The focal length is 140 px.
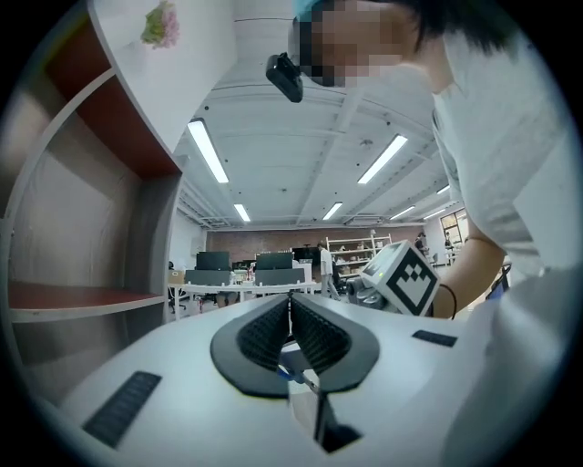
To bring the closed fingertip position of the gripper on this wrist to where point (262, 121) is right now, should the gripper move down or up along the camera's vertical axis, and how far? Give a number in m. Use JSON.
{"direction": "up", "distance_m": 1.523}

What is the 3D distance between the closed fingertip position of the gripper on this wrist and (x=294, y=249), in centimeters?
454.4

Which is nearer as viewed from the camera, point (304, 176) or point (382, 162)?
point (382, 162)

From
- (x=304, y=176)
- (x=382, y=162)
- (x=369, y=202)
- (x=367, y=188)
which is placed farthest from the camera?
(x=369, y=202)

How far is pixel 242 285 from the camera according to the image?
201.9 centimetres

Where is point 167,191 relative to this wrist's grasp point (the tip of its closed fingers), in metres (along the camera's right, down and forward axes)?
(-0.293, -0.145, 0.138)

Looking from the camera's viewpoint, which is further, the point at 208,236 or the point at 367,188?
the point at 208,236

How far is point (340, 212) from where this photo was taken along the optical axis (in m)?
4.56

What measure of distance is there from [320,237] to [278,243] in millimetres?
1478

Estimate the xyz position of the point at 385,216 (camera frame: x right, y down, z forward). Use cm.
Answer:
(363.3, -56.3, 457.7)

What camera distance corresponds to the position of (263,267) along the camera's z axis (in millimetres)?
2206

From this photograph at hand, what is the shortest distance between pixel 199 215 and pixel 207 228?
25.63 inches

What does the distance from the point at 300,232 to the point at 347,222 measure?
1779mm

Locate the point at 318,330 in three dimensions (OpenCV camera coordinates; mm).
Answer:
(18, 62, 73)

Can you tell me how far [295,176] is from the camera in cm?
275.3

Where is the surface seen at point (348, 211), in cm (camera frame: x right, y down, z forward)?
(206.2, -71.9, 460.2)

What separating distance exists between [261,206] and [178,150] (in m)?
2.57

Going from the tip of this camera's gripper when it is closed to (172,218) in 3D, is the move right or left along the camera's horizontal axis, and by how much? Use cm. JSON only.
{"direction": "left", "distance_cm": 26.1}

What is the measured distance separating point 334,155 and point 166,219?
8.579 ft

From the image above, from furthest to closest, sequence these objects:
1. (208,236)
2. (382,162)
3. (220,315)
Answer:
(208,236) > (382,162) > (220,315)

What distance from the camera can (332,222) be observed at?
4788mm

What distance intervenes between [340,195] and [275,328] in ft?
13.01

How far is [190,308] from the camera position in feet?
7.67

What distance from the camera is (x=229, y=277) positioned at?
6.700ft

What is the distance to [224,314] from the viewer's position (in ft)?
0.24

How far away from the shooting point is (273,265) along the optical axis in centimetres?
222.6

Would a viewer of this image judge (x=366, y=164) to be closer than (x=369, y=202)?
Yes
